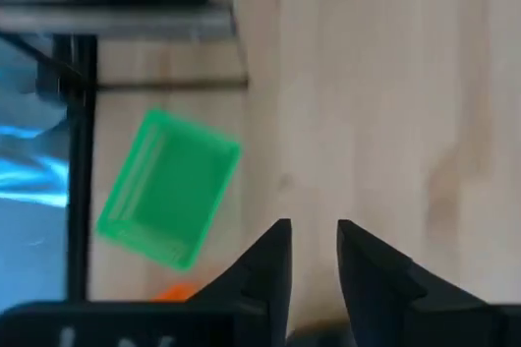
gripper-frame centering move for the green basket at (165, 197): Left 163 millimeters, down 111 millimeters
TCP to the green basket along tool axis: 268 millimeters
